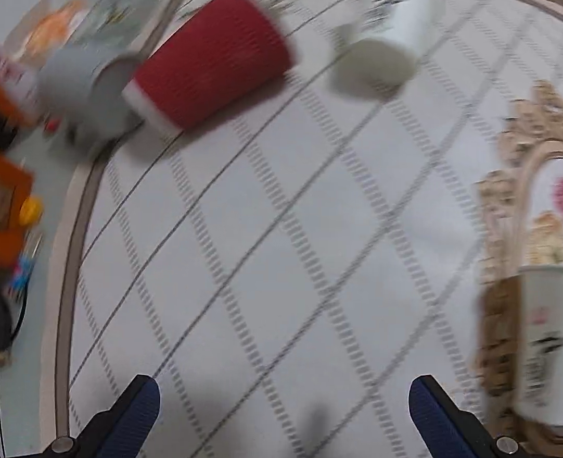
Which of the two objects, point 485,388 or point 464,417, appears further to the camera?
point 485,388

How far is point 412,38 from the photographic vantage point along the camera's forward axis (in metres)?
0.19

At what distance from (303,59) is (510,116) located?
18.5cm

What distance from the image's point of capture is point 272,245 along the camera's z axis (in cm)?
20.8

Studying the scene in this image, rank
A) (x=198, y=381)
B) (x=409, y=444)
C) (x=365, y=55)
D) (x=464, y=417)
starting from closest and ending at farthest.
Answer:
(x=464, y=417), (x=409, y=444), (x=198, y=381), (x=365, y=55)

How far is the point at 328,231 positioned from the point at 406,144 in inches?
3.51

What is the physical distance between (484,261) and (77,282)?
311 millimetres

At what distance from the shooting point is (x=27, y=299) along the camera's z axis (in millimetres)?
240

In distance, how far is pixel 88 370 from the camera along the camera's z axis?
20.2cm

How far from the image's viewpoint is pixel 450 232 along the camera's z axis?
0.19 meters

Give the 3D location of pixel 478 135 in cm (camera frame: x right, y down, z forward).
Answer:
(15.3, -8.0, 20.9)

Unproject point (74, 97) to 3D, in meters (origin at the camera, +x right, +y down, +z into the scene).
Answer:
(-0.162, -0.113, 0.200)

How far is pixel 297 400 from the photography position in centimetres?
17.5

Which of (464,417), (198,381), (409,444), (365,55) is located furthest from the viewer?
(365,55)

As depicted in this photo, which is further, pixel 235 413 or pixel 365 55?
pixel 365 55

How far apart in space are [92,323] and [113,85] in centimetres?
18.9

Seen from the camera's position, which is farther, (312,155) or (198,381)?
(312,155)

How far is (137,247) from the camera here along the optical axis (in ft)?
0.74

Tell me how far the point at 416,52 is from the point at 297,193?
0.464 ft

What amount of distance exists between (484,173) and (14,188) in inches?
17.22

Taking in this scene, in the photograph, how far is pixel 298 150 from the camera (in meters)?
0.23

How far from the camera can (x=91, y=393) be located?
0.644 ft

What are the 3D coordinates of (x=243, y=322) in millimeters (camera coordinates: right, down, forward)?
(-24, 59, 195)
